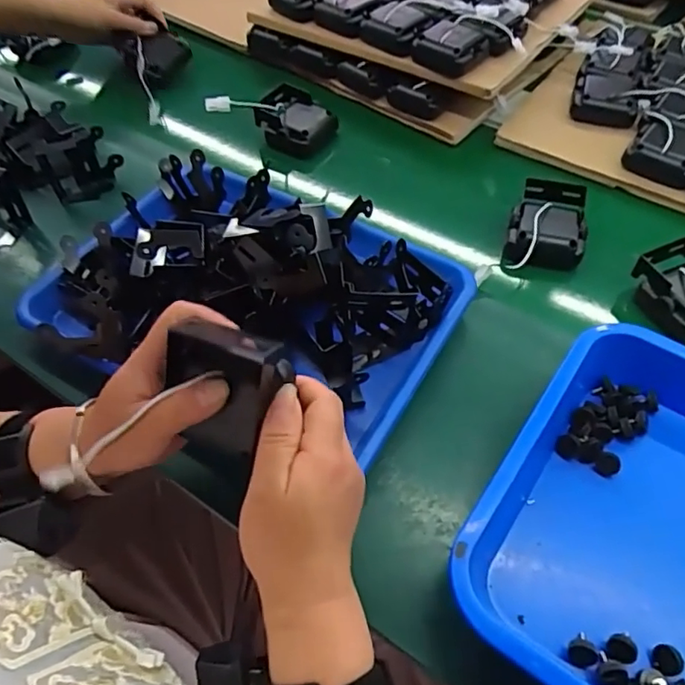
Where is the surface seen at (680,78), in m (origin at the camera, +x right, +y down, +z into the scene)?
(0.390, -0.304, 0.659)

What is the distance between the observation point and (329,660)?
280 mm

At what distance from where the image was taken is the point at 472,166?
27.55 inches

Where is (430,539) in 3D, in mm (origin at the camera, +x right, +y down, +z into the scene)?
(60, 135, 391)

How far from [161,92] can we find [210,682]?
742mm

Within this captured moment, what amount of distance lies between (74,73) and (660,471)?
87.4 cm

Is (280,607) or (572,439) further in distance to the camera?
(572,439)

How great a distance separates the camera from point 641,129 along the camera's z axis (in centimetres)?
63.9

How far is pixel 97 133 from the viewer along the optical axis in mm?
678

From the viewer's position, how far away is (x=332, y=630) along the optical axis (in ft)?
0.933

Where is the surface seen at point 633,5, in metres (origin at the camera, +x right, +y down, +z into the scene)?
(0.424, -0.491, 0.832)

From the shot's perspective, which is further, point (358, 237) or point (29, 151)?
point (29, 151)

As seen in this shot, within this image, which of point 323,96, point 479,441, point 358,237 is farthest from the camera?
point 323,96

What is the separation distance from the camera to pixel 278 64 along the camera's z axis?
2.609 ft

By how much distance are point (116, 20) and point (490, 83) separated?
1.674ft

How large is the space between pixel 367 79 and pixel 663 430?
53.1 centimetres

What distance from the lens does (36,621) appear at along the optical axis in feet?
0.956

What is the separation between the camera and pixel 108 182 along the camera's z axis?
0.646 meters

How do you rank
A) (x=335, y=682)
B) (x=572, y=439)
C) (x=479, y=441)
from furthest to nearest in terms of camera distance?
1. (x=479, y=441)
2. (x=572, y=439)
3. (x=335, y=682)

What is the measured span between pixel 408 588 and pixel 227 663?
0.459 ft

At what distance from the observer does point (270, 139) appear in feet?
2.243

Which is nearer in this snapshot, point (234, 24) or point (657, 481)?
point (657, 481)

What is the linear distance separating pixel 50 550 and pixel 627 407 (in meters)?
0.412
